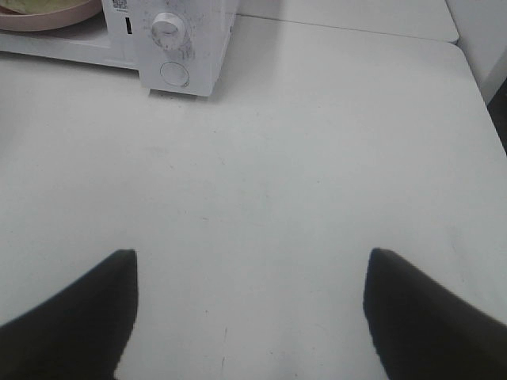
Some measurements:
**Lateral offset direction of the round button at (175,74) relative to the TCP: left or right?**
left

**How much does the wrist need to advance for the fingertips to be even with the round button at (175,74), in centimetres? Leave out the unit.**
40.8

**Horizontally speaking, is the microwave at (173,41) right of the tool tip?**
No

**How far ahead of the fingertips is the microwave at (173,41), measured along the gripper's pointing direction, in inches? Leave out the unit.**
14.4

